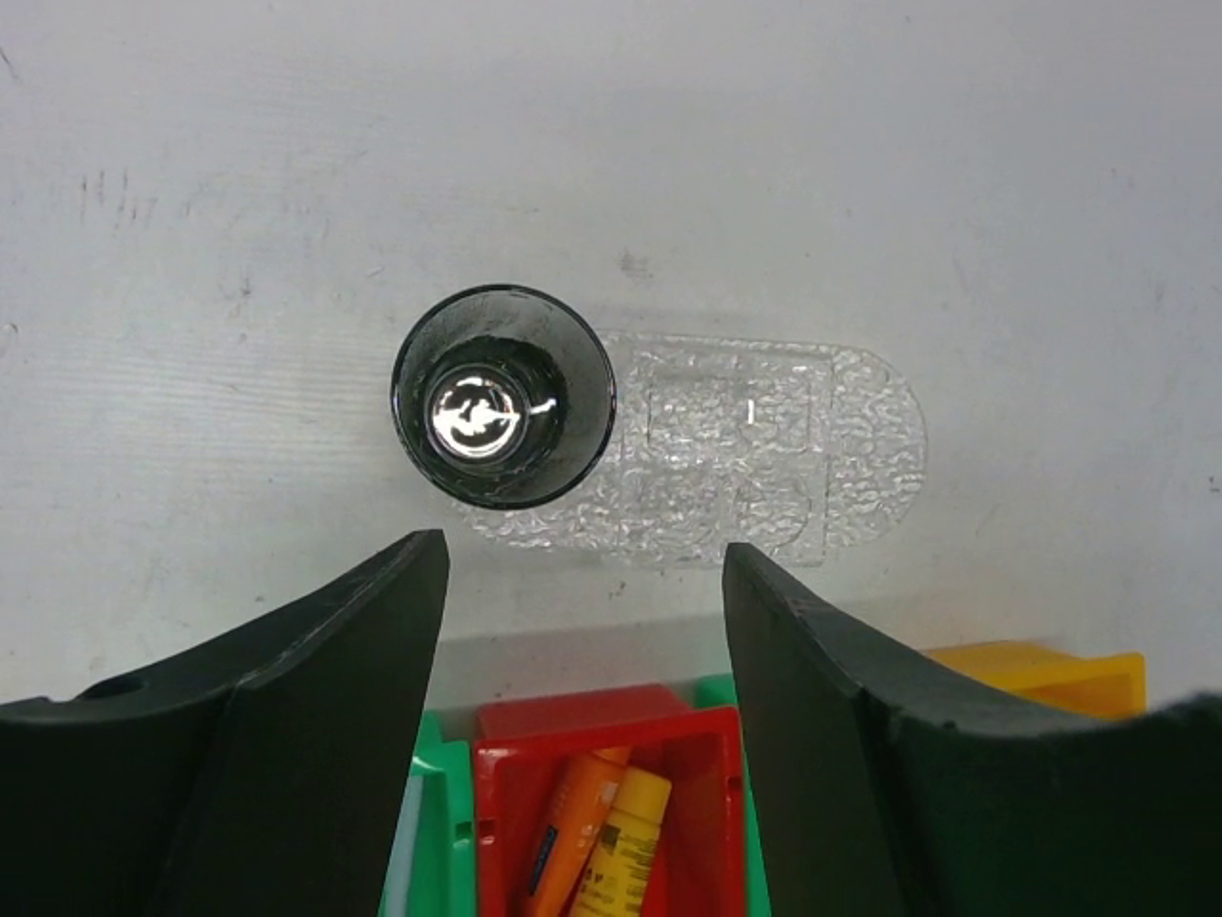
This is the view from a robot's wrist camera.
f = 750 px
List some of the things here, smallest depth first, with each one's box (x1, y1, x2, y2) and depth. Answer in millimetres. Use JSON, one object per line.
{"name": "green plastic bin", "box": [407, 713, 477, 917], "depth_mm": 306}
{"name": "red plastic bin", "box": [474, 686, 747, 917], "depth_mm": 309}
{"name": "yellow bottle", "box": [569, 768, 672, 917], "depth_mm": 360}
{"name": "dark glass cup", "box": [391, 285, 617, 510], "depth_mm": 360}
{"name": "orange bottle", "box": [519, 747, 630, 917], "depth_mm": 365}
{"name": "yellow plastic bin", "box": [926, 642, 1146, 718], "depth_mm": 408}
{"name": "clear plastic tray", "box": [462, 332, 926, 565], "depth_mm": 432}

